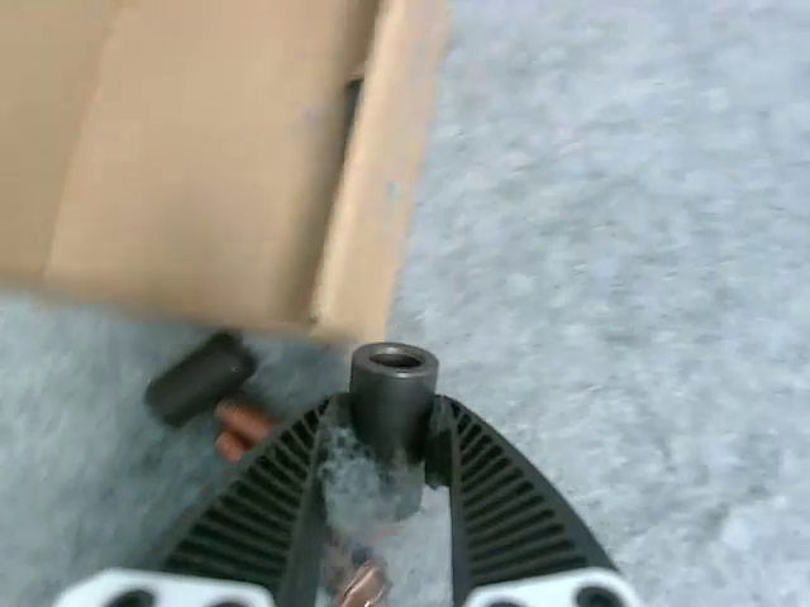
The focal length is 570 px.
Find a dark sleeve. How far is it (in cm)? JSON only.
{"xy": [394, 380], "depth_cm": 11.0}
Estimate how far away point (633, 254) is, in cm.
17.9
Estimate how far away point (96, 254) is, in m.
0.219
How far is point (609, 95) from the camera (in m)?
0.191
